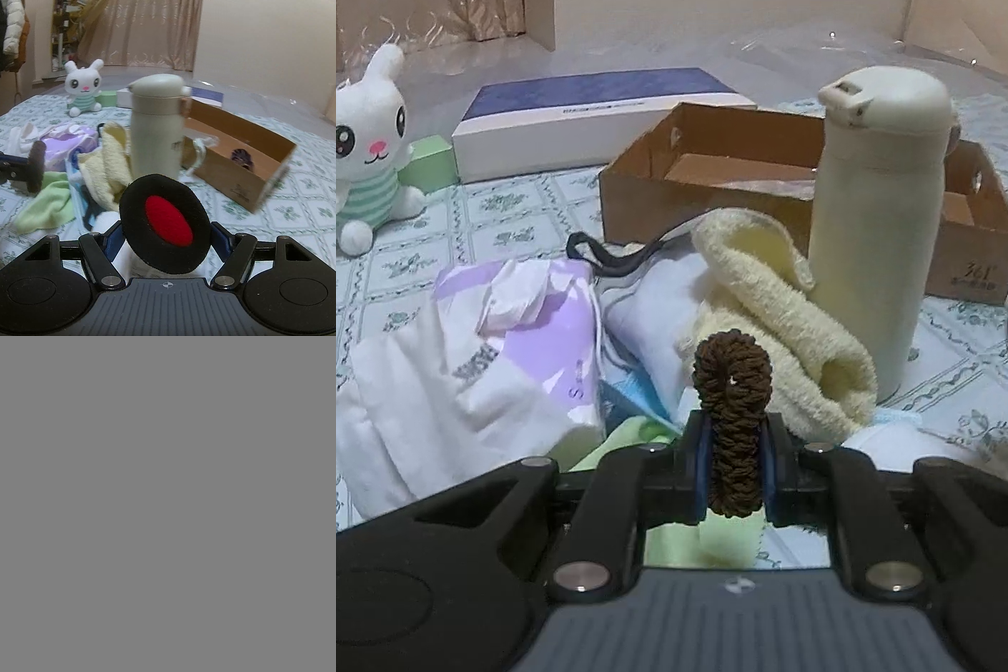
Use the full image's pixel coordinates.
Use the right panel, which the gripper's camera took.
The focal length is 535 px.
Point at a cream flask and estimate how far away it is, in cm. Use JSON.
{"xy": [875, 228], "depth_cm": 24.2}
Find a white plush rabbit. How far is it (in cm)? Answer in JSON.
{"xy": [360, 142], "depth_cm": 37.2}
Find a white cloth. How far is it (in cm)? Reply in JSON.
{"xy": [411, 406], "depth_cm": 16.5}
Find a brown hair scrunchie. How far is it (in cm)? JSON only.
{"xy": [733, 406], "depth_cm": 12.8}
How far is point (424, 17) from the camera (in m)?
1.529
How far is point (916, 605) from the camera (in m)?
0.055
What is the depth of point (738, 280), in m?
0.256
